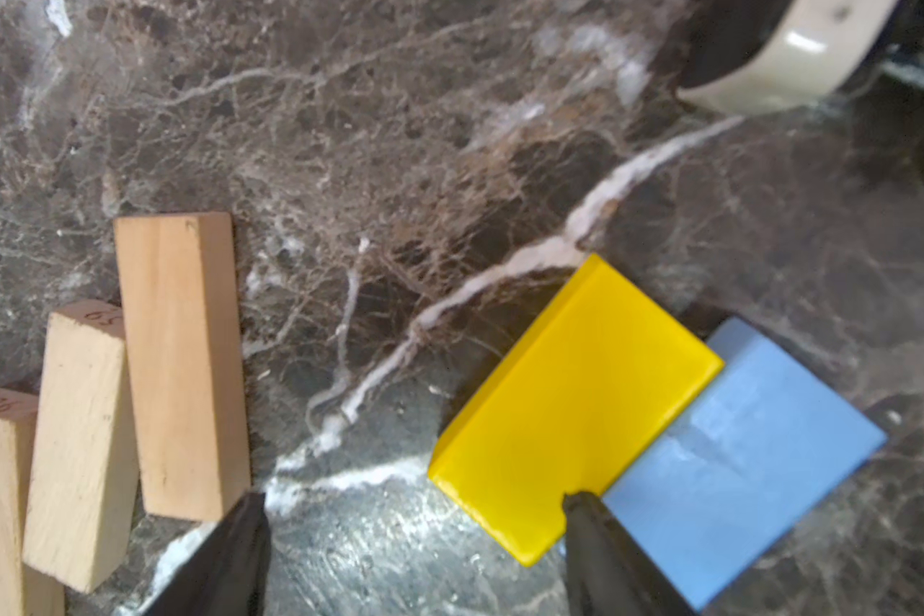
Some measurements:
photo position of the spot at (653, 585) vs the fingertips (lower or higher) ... Lower
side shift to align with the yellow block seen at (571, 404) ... 3.2 centimetres right
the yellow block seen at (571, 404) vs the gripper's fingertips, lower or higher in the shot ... Higher
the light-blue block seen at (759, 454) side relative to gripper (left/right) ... Right
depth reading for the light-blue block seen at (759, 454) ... 9.5 centimetres
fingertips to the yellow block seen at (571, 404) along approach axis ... 1.5 centimetres
